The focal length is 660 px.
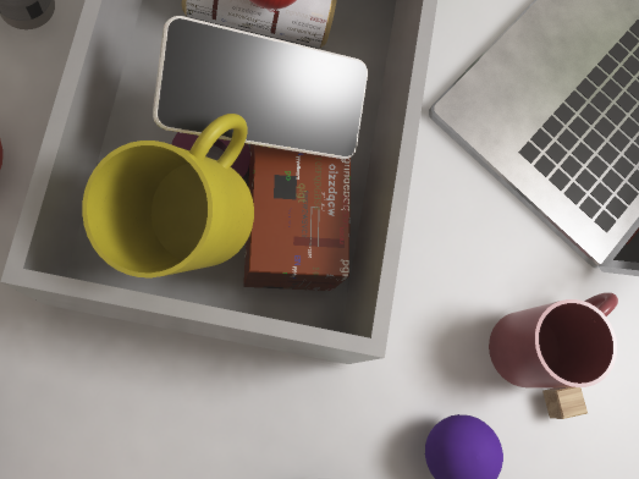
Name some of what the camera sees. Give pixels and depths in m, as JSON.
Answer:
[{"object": "box", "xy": [298, 220], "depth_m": 0.507}, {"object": "ball", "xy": [463, 455], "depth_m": 0.510}, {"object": "mug", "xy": [169, 204], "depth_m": 0.504}]

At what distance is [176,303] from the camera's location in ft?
1.444

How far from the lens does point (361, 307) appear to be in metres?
0.512

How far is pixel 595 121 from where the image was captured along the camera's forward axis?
2.133 ft

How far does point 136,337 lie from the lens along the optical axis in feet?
1.792

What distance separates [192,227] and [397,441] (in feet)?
0.822

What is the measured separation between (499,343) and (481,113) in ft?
0.715

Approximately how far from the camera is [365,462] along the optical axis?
555 mm

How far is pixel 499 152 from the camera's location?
0.626 meters

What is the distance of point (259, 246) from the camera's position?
0.498 m

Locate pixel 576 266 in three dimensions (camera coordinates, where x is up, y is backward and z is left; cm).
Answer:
(-2.6, -62.6, -23.9)

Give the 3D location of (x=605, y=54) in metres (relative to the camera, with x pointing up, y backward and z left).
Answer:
(0.185, -0.669, -0.286)

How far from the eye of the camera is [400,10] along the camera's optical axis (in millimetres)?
621
